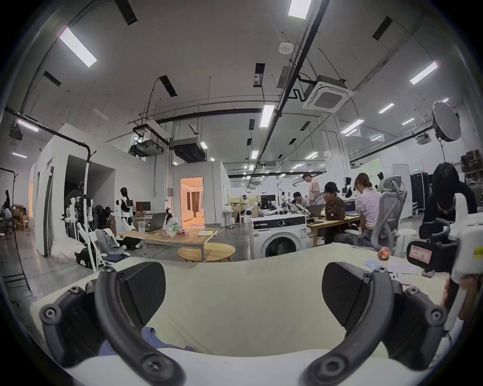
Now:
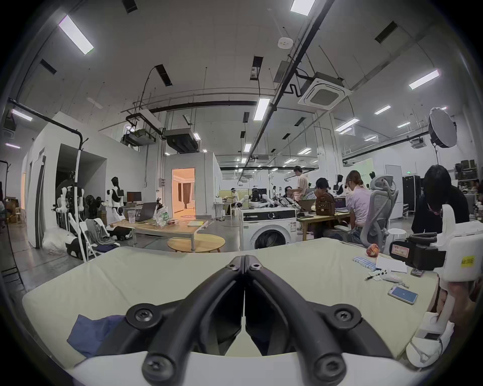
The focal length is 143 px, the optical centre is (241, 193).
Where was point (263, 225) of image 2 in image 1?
[273, 232]
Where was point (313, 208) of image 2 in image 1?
[323, 213]
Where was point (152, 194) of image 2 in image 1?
[161, 204]
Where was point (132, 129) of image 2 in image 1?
[139, 140]
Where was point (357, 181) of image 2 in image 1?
[365, 183]
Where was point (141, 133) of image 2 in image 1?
[148, 144]
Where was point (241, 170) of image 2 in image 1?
[249, 177]
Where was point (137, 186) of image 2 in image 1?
[146, 196]
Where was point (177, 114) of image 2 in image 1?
[183, 124]
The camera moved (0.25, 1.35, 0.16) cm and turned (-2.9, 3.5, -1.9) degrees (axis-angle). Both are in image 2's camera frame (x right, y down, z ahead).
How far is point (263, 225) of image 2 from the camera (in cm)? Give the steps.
Match in image 1: (273, 232)
Lens distortion: small
Without the rotation = (273, 232) rotated by (2.9, -3.5, 1.9) degrees = (262, 225)
Shift in x = 262 − 263 = -1 px, too small to triangulate
Estimated depth ≈ 142.1 cm
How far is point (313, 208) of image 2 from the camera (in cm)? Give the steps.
Match in image 1: (323, 213)
Lens distortion: too large to triangulate
Estimated depth ≈ 158.4 cm
